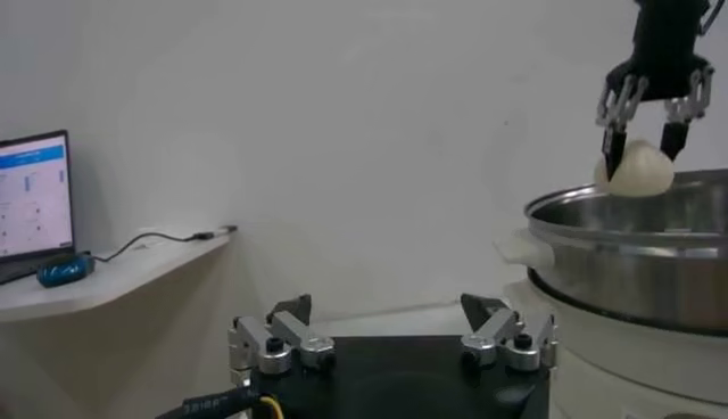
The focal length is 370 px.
Give me the range from the camera to point (147, 199). Give it in cm. -> 74.7 cm
Give me the range from the camera to point (438, 24). Give it in cm. -> 64.6 cm
Give me the range from the camera to point (465, 280). Give it in cm. -> 72.4 cm
Give me the range from the camera to point (603, 369). Give it in cm. -> 32.2 cm
Give me the range from the camera to point (380, 107). Give it in cm. -> 67.8 cm
